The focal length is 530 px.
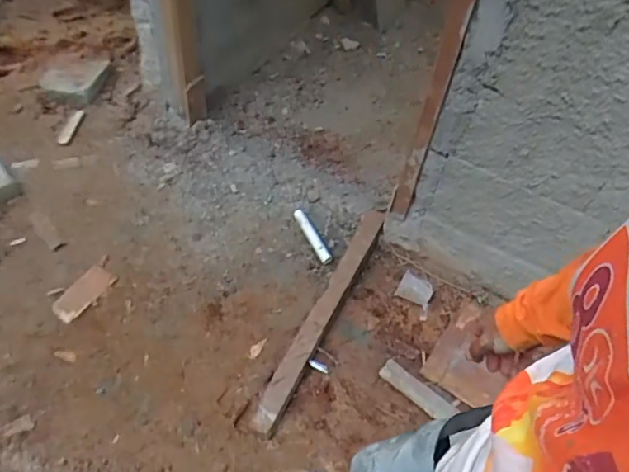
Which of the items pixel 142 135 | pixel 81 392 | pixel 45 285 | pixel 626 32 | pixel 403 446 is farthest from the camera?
pixel 142 135

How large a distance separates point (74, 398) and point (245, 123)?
3.877ft

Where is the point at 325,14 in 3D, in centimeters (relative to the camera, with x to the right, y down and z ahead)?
(5.7, -113.6, 270.0)

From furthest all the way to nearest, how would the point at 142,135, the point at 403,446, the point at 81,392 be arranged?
the point at 142,135
the point at 81,392
the point at 403,446

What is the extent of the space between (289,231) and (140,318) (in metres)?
0.549

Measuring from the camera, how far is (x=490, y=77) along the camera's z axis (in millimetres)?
1220

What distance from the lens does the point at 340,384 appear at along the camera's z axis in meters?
1.416

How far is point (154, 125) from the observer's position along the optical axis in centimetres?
201.0

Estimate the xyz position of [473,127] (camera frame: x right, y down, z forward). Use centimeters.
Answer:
(39.9, -27.2, 132.1)

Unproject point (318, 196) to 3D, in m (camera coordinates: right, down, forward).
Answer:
(0.013, -0.137, 1.841)

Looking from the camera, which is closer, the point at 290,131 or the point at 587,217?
the point at 587,217

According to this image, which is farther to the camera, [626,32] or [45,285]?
[45,285]

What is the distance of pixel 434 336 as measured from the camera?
1.522 m

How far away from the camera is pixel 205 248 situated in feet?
5.544

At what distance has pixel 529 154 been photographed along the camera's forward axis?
1289mm

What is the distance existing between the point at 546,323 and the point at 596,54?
734mm

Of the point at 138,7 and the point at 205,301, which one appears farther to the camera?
the point at 138,7

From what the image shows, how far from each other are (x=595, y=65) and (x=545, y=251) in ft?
1.777

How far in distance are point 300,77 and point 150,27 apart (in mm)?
787

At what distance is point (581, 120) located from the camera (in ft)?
3.824

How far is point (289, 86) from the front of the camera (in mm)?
2316

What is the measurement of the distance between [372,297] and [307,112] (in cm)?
92.7

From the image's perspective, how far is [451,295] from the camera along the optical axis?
1.648 meters
